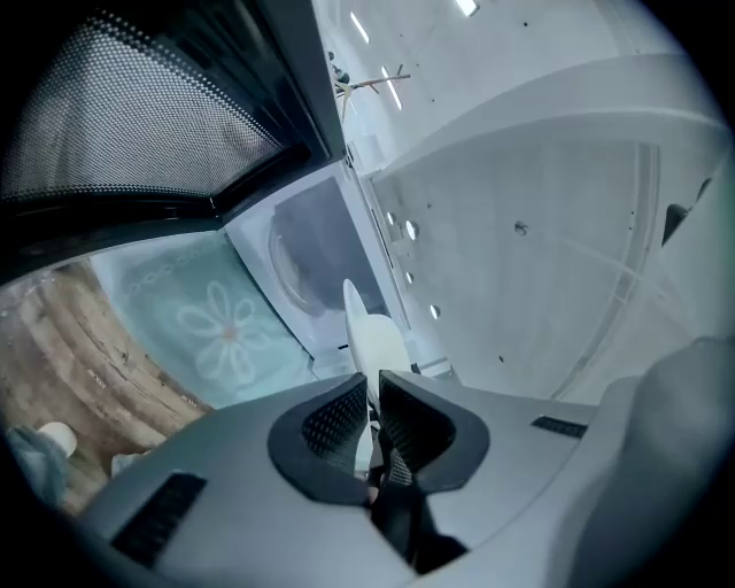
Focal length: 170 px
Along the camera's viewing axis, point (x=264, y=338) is 11.3 inches out.
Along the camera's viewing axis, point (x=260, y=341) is 10.7 inches out.
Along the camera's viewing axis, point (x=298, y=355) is 14.2 inches out.
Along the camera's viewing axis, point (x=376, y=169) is 171.4 inches out.
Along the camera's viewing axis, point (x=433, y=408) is 2.6 inches out.
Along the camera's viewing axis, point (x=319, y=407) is 2.7 inches out.
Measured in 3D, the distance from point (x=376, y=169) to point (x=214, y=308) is 214.6 inches.
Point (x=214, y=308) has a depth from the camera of 8.0 inches.
